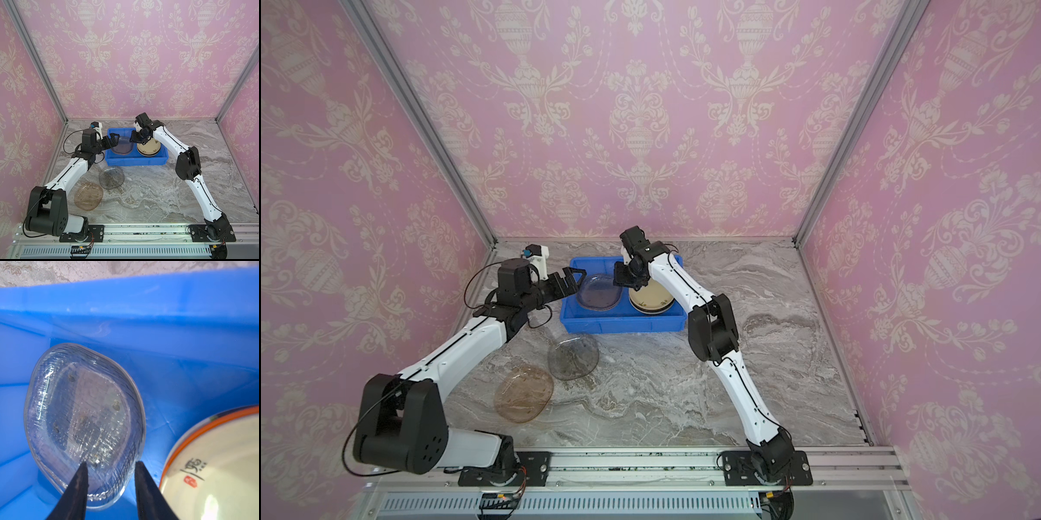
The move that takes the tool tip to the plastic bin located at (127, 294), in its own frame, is 1 cm right, 9 cm up and 0 cm back.
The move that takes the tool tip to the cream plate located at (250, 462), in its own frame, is 9 cm right, 1 cm up and 0 cm back.
